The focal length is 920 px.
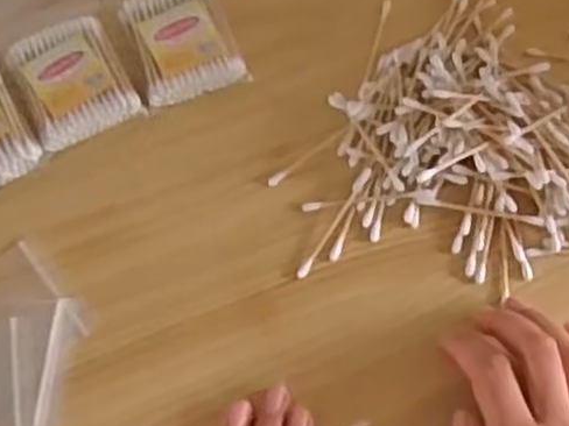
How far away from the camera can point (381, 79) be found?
53.1 centimetres

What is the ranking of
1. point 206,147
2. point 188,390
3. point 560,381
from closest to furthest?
1. point 560,381
2. point 188,390
3. point 206,147

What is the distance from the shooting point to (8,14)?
0.570 metres

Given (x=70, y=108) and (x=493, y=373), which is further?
(x=70, y=108)

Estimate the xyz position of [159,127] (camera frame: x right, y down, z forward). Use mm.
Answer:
(-71, -49, 535)

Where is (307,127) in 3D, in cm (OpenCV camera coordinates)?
(1.3, -5.0, 53.1)

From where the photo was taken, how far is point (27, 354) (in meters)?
0.491

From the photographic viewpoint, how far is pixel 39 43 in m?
0.551

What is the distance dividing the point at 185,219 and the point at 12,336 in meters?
0.104

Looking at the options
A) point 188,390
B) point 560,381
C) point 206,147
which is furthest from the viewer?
point 206,147

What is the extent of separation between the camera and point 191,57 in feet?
1.751

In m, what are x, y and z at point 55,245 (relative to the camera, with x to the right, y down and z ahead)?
(-0.121, 0.016, 0.513)

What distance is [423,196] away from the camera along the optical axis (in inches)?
19.75

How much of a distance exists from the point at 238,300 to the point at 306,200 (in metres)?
0.065

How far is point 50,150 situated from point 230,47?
115mm

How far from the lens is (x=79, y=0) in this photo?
1.862ft

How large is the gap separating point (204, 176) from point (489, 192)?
159mm

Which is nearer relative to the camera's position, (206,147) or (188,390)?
(188,390)

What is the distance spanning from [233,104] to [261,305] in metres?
0.121

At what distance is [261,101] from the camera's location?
537 mm

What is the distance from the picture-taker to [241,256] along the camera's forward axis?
1.662ft

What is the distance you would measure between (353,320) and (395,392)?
1.71 inches

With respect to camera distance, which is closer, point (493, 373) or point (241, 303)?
point (493, 373)
